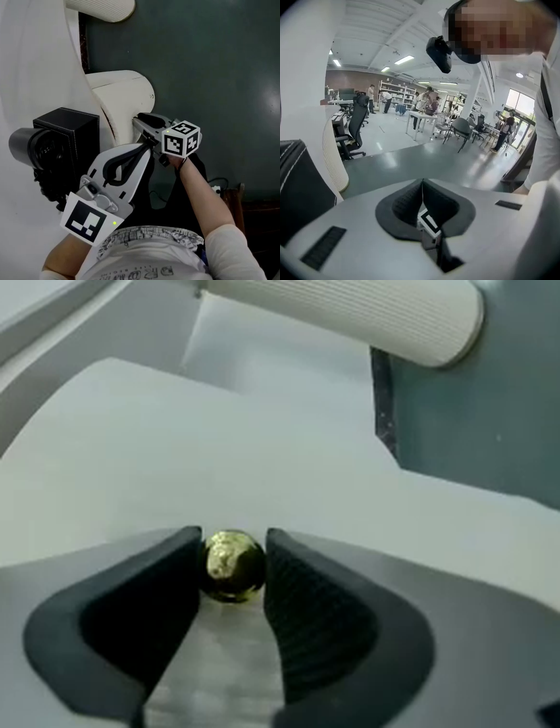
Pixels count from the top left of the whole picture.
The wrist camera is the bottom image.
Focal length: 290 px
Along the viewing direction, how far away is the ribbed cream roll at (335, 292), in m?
0.510m.
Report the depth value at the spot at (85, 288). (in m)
0.154m.
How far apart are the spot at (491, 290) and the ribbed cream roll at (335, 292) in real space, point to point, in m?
0.433m.
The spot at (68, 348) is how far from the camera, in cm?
15.2cm.
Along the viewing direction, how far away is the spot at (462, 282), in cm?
53.6cm.
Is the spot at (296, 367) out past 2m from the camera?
No.
